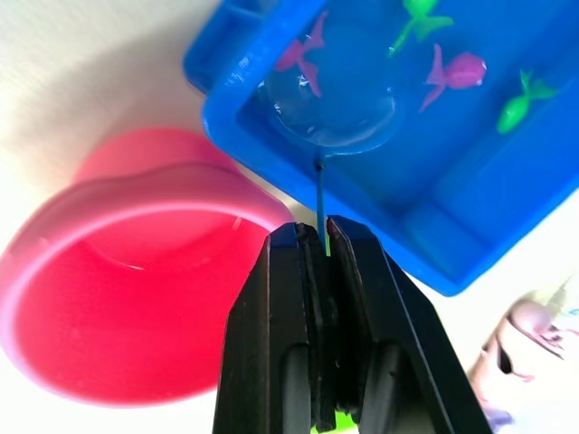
greater camera distance (pixel column 52, row 176, pixel column 469, row 188)	pixel column 469, row 188
Distance (pixel column 98, row 383, pixel column 236, row 84)	12.0 centimetres
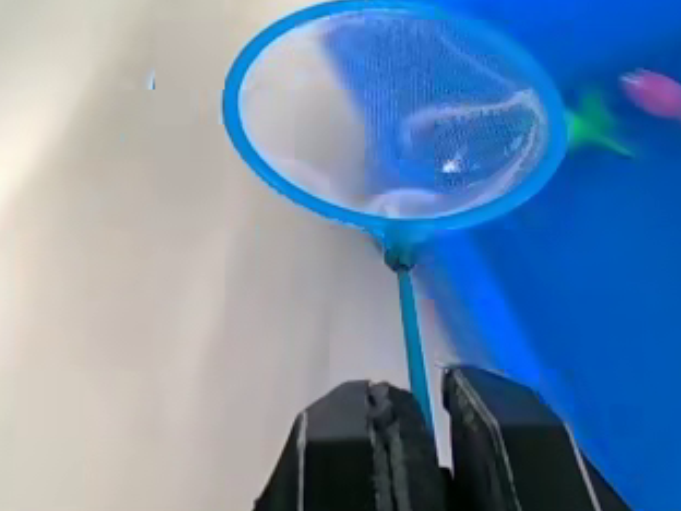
greater camera distance (pixel column 245, row 354, pixel column 562, row 433)	pixel column 245, row 354
Distance (pixel column 479, row 151, pixel column 562, row 433)	12.6 centimetres
